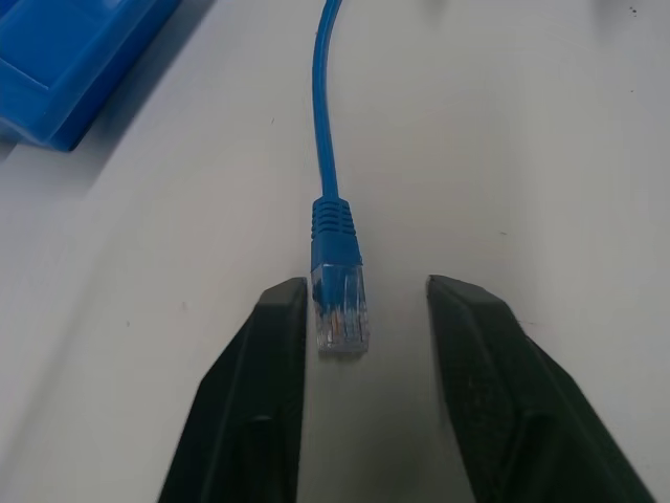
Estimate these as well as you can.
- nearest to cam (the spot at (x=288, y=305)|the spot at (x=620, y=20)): The spot at (x=288, y=305)
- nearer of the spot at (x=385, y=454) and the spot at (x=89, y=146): The spot at (x=385, y=454)
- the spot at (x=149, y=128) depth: 5.8 in
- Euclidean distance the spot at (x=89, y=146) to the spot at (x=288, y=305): 4.4 in
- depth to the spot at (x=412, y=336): 3.7 in
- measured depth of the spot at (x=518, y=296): 3.7 in
